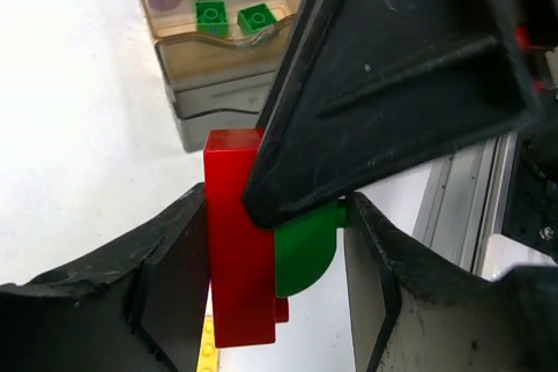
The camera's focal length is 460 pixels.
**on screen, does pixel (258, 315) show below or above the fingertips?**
below

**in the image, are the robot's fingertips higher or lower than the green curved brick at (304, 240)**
higher

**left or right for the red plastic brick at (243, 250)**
left

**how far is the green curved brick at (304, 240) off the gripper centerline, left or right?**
right: 0.8 cm

